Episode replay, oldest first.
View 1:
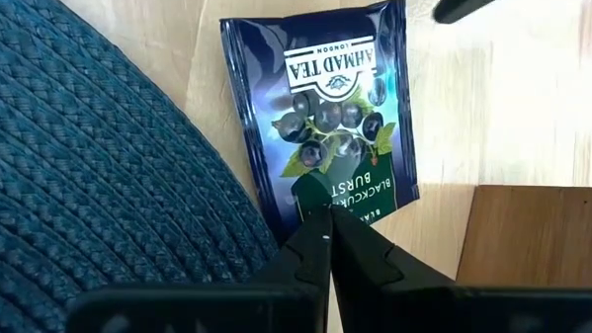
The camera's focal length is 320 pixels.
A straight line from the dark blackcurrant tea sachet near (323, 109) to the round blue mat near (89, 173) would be 65 millimeters long.
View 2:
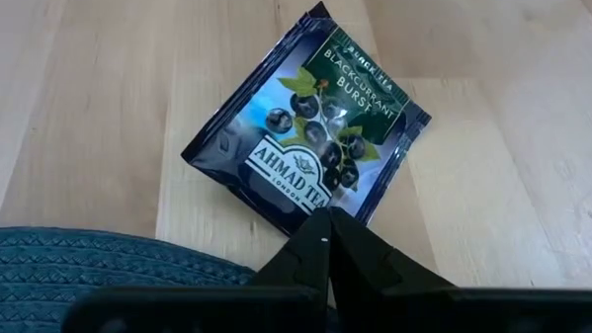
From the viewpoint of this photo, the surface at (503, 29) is 169 millimeters away.
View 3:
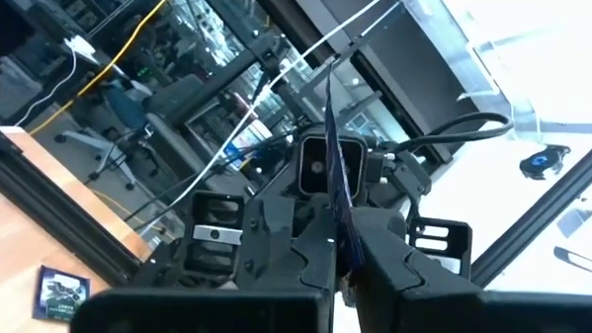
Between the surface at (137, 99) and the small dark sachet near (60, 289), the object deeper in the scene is the surface at (137, 99).
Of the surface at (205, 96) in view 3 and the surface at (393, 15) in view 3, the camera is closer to the surface at (205, 96) in view 3.
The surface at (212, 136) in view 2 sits 103 millimeters from the camera.
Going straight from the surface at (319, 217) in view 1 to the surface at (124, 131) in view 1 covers 57 millimeters.
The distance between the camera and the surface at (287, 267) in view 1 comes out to 65 millimeters.
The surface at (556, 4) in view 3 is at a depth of 2209 millimeters.
